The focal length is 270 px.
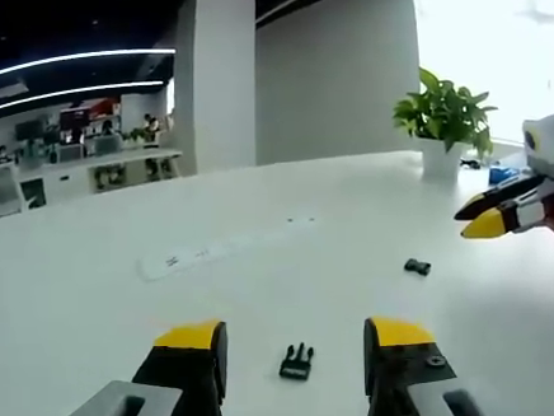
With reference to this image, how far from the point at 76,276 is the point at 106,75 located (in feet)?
19.154

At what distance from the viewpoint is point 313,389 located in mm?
146

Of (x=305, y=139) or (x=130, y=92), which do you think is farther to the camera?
(x=130, y=92)

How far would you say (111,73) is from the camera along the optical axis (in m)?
4.271

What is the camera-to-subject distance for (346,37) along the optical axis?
221.5cm

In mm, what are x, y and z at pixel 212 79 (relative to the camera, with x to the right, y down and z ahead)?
(-607, -1188, 2263)

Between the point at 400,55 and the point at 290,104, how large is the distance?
146.0cm

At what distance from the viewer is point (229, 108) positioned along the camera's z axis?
2.450 metres

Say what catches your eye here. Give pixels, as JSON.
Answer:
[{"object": "white table", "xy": [59, 298]}]

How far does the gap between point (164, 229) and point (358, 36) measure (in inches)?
100.89

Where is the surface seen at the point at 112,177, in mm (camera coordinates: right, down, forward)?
(-2599, -456, 3668)

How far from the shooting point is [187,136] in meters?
2.477

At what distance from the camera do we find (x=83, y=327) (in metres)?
0.184

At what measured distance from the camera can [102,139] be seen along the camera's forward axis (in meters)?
3.243

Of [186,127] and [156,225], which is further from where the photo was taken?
[186,127]

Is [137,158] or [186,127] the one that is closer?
[137,158]

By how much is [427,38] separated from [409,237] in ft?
7.841

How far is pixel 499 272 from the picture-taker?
237mm
